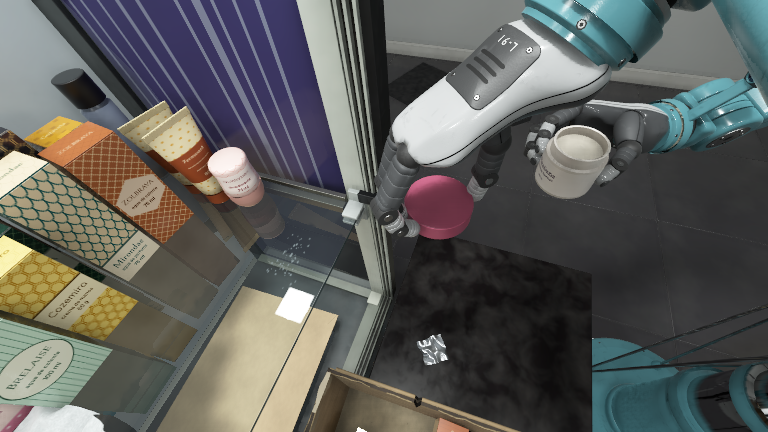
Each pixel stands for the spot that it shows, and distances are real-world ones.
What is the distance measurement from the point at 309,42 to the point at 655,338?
1641 mm

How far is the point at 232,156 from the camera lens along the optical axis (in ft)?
1.373

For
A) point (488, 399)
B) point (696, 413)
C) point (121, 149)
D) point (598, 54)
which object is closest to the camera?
point (598, 54)

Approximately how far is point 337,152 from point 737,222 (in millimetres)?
2116

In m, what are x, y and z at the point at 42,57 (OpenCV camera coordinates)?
(-0.438, -0.203, 0.396)

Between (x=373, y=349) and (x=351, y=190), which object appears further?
(x=373, y=349)

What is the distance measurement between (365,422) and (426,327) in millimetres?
209

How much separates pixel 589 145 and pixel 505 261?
17.88 inches

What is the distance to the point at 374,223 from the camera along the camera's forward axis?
0.518 m

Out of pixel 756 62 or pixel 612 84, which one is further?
pixel 612 84

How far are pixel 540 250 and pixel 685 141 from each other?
1.228 metres

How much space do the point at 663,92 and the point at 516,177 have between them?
1.363 meters

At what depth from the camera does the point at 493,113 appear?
0.160m

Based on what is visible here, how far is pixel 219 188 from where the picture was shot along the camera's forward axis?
46.4 cm

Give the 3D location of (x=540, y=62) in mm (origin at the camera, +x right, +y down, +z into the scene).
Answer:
(75, -73, 148)

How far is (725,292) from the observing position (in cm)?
132.7

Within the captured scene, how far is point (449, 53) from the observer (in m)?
2.480

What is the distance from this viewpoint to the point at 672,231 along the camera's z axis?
4.952 ft

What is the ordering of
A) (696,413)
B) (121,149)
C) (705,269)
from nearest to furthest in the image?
(121,149) < (696,413) < (705,269)

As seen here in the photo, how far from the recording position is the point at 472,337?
0.639 meters

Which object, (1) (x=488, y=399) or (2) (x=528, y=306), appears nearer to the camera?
(1) (x=488, y=399)

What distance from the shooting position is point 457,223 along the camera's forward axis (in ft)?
0.820

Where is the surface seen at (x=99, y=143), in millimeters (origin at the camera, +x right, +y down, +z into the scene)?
(-312, -79, 338)
